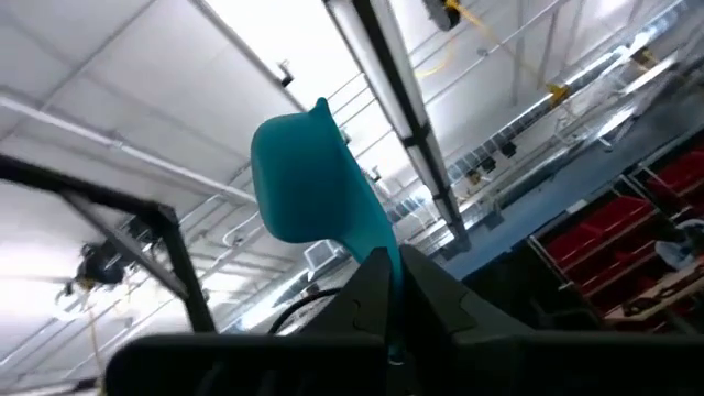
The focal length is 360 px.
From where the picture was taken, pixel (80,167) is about 2.2 m away.
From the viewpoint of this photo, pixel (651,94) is 4.5 m away.
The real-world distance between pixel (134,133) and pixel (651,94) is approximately 5.7 m.
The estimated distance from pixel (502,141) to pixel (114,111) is 4.0 m.
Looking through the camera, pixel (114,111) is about 2.0 m away.
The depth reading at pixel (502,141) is 4.4 m.
